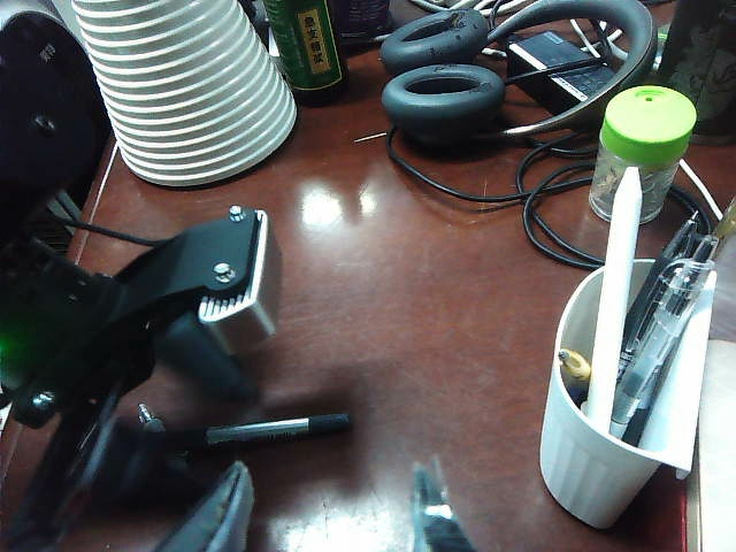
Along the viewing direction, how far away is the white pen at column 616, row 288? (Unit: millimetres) about 215mm
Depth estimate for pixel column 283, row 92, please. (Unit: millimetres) about 481mm
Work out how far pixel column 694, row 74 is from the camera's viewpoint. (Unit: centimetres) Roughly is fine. about 37cm
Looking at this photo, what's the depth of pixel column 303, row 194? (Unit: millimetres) about 439mm
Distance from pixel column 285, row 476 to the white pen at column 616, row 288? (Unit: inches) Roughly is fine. about 8in
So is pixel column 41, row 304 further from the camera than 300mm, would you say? no
